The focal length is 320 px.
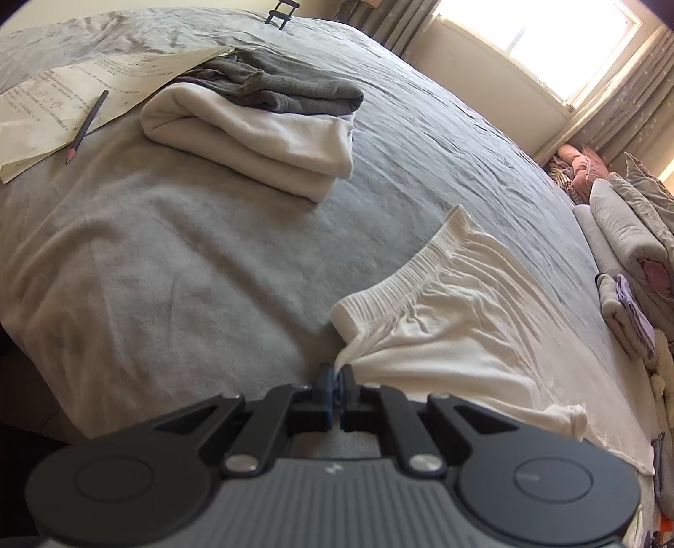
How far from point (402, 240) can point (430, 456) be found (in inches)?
8.75

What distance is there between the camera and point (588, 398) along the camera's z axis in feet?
0.94

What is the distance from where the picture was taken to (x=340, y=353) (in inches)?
6.51

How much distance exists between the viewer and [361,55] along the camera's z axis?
840mm

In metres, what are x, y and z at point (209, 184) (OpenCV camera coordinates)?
(-0.086, -0.079, 0.198)

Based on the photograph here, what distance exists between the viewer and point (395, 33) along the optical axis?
1.75 metres

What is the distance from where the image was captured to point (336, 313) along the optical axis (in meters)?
0.18

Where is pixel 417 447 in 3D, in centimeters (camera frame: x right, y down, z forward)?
(2.0, 3.5, 6.6)

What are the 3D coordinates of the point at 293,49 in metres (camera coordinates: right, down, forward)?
(-0.086, -0.542, 0.530)

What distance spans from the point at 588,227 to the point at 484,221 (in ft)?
3.04

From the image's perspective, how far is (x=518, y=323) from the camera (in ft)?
0.90

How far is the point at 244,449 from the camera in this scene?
0.07 meters

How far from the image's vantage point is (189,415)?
0.08m

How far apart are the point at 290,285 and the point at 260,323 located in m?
0.03

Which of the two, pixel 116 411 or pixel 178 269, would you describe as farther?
pixel 178 269

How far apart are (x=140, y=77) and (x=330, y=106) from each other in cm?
22.2

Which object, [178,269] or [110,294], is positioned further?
[178,269]

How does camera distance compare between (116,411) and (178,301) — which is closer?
(116,411)

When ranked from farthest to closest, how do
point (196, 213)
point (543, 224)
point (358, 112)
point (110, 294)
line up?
point (543, 224)
point (358, 112)
point (196, 213)
point (110, 294)

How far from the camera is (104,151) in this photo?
0.546ft

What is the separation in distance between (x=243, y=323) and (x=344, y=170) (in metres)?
0.14

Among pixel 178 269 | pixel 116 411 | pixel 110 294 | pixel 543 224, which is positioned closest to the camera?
pixel 116 411

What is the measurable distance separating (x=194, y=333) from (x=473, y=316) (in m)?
0.20
